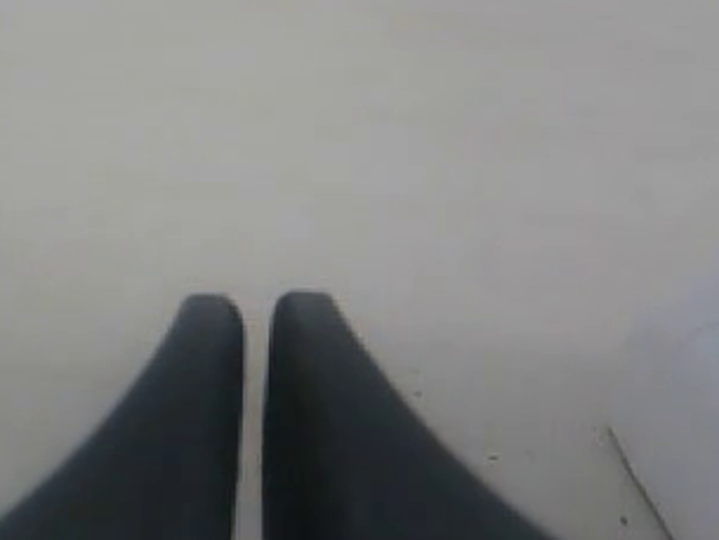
Q: Are the camera and the surface at (74, 69) separated by more than 200mm? Write 1 for yes and 0 for no.
A: 1
Q: Tell me: the surface at (637, 291) or the surface at (319, 97), which is nearer the camera?
A: surface at (637, 291)
Q: how far away is the surface at (555, 326) from the camera in this shot
Report lengths in mm. Just the number.
A: 415
Q: From where this photo was taken, how far away is the surface at (253, 352) in mm? Just the number.
A: 103
Q: camera to the surface at (83, 203) distance pls
Report lengths in mm. Just the number.
A: 417
Q: Based on this photo, what's the distance between the surface at (319, 97) and the surface at (253, 352) in mm? Just the number.
A: 418
Q: How far is the surface at (24, 510) from where the picture was taken in mm? Just the number.
A: 74
